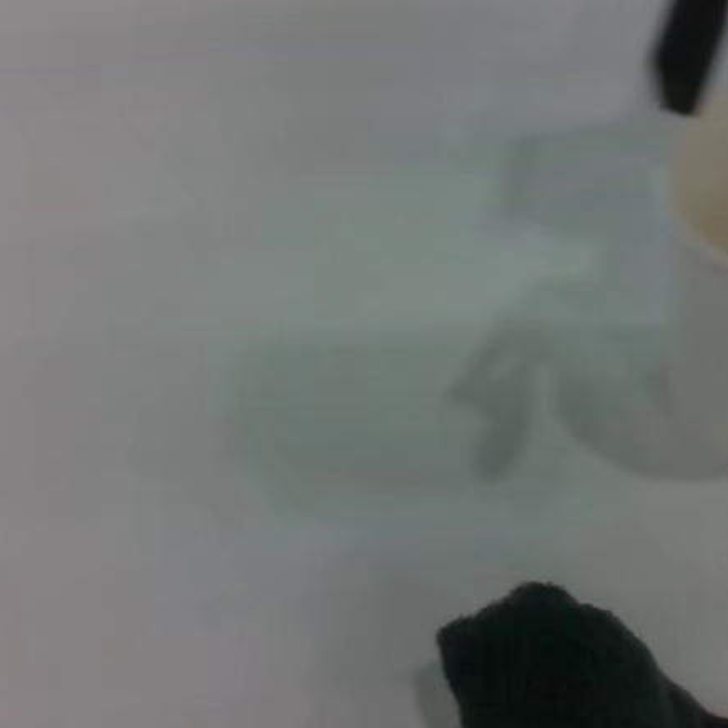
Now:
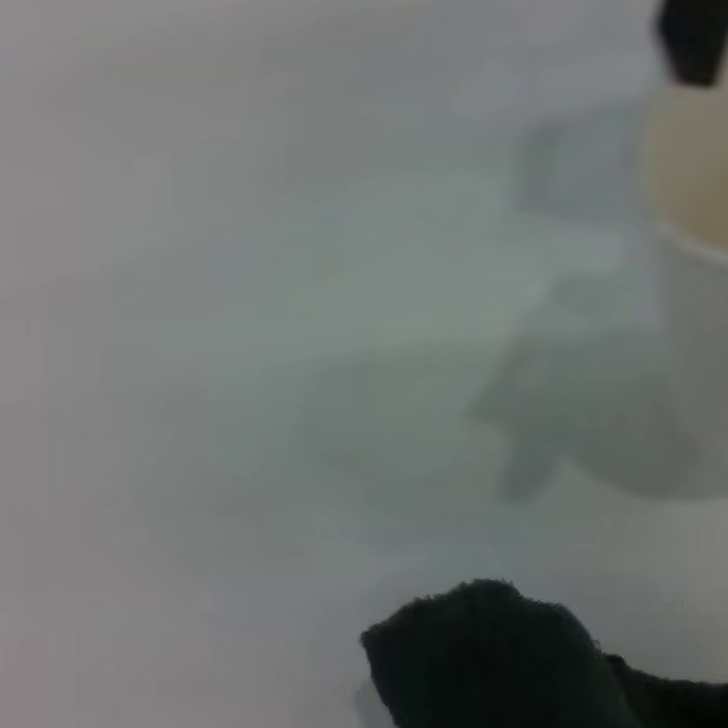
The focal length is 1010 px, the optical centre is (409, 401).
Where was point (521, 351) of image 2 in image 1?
[519, 345]
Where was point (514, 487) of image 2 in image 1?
[510, 470]
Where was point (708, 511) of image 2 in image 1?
[689, 502]
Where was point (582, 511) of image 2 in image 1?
[574, 495]
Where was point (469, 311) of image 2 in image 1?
[471, 304]
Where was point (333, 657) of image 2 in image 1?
[336, 614]
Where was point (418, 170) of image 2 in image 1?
[424, 168]
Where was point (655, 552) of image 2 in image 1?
[640, 536]
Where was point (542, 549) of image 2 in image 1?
[536, 527]
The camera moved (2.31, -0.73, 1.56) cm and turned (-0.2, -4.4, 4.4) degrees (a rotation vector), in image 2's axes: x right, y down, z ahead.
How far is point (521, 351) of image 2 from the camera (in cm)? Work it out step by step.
Same point in image 1: (519, 345)
Lens distortion: small
Corrected for the turn = (519, 345) rotated by (0.2, 4.4, -4.4) degrees = (593, 329)
Disparity in x = 593 − 521 = 72 px
Pixels from centre = 593 − 409 = 184 px
Depth = (focal length × move right − pixels from centre × move ahead) ÷ disparity = (1010 × 2.31 − 184 × 1.56) ÷ 72 = (2333.1 − 287.04) ÷ 72 = 2046.06 ÷ 72 = 28.4 cm
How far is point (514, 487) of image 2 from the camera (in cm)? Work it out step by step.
Same point in image 1: (510, 470)
Lens distortion: small
Corrected for the turn = (510, 470) rotated by (0.2, 4.4, -4.4) degrees = (594, 456)
Disparity in x = 594 − 514 = 80 px
Pixels from centre = 594 − 409 = 185 px
Depth = (focal length × move right − pixels from centre × move ahead) ÷ disparity = (1010 × 2.31 − 185 × 1.56) ÷ 80 = (2333.1 − 288.6) ÷ 80 = 2044.5 ÷ 80 = 25.6 cm
